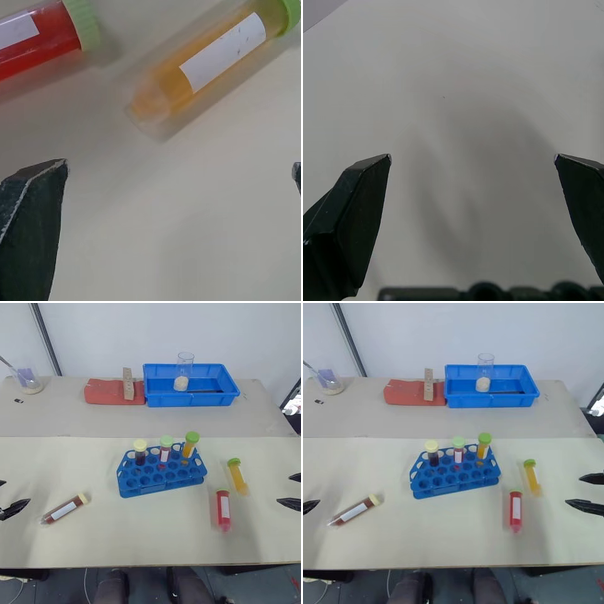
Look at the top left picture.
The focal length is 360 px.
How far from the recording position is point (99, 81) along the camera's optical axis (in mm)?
212

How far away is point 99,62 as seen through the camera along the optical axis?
0.215m

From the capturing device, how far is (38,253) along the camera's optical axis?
76 millimetres

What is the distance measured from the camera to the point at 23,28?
18.4cm

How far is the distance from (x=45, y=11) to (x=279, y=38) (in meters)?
0.150

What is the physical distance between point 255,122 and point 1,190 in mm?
176

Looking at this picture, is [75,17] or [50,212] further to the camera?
[75,17]

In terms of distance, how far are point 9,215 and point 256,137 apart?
176mm

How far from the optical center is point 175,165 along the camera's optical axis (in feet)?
0.675

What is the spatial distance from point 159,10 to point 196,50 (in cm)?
5.0

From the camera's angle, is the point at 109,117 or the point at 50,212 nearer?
the point at 50,212

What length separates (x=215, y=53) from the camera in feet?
0.667

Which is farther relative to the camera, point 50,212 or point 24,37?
point 24,37

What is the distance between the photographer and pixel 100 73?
213 mm

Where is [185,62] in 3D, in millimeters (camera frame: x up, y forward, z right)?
(49, 199, 19)

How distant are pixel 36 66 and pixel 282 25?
5.96 inches

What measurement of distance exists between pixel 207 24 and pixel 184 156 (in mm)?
92

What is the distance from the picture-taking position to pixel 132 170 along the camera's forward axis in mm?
201

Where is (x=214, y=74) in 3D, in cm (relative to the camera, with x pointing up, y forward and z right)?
(4.4, 20.8, 3.7)

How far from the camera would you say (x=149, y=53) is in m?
0.222

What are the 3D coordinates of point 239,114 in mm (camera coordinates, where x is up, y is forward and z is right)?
(22, 220, 54)
